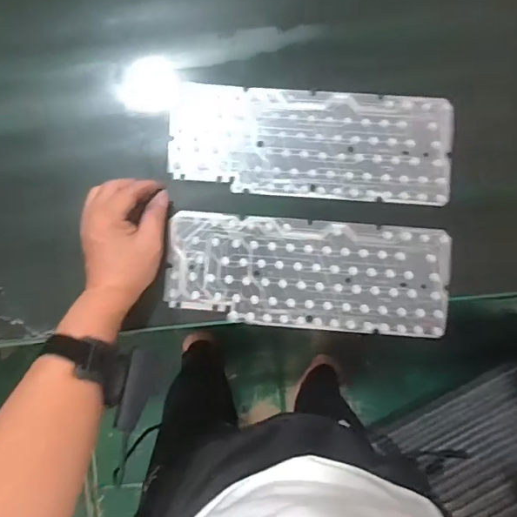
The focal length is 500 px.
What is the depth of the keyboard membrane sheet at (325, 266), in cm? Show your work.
Edges: (167, 264), (449, 286)
True size: about 29.0 cm
Size in pixels = sqrt((449 - 167)^2 + (286 - 264)^2) = 283 px
Depth = focal length * true size / size in pixels = 500 * 29.0 / 283 = 51.2 cm
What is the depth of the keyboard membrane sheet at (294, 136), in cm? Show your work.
Edges: (168, 132), (452, 150)
True size: about 29.8 cm
Size in pixels = sqrt((452 - 168)^2 + (150 - 132)^2) = 285 px
Depth = focal length * true size / size in pixels = 500 * 29.8 / 285 = 52.3 cm
